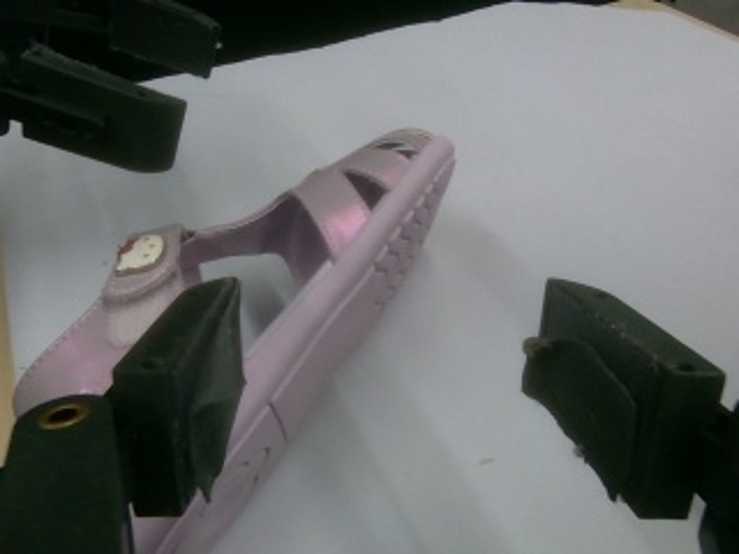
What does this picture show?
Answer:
It shows a pink sandal lying on its side on a white surface, with dark robotic gripper fingers around it.
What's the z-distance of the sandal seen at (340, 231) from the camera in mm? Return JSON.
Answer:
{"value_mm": 144}
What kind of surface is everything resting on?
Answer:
A plain white surface
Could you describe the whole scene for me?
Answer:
A shiny pink child's sandal with a white cat-face decoration on its strap lies tipped on its side on a plain white surface. Dark gripper fingers reach in from the left and right near the bottom, and more dark gripper-like parts show at the upper left.
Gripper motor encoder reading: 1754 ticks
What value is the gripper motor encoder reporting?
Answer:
1754 ticks
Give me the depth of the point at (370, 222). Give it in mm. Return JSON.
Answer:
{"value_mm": 145}
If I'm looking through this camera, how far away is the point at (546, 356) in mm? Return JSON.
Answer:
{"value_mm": 83}
